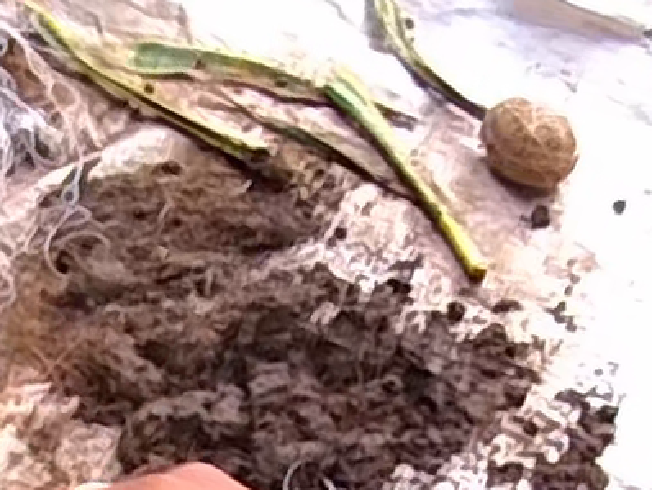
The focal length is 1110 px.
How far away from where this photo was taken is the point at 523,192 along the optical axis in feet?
2.745

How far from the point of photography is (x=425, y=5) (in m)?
1.008

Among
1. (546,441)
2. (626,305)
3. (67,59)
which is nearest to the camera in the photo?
(546,441)

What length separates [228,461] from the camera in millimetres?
655

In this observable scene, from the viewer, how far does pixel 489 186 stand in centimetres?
84.2

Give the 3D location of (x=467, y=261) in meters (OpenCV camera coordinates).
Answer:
(0.102, 0.012, 0.803)

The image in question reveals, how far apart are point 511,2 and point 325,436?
0.493 m

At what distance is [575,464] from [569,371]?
7.4 centimetres

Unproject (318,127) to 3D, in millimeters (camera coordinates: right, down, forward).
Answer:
(-6, -94, 890)

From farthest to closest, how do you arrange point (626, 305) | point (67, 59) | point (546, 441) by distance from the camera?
point (67, 59) → point (626, 305) → point (546, 441)

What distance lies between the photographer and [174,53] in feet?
3.075

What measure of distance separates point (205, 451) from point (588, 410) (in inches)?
9.83

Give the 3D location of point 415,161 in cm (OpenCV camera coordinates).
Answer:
(6.9, -6.4, 86.2)

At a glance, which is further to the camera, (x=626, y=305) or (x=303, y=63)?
(x=303, y=63)

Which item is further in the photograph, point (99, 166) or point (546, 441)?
point (99, 166)

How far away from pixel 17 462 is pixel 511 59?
55.6cm

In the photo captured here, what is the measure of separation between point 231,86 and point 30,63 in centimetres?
16.2

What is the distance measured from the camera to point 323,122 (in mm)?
891

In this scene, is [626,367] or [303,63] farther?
[303,63]

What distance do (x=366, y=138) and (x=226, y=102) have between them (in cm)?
12.0

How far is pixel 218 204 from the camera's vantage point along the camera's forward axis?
0.814 metres

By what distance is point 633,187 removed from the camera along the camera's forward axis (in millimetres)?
859

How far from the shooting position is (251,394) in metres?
0.670
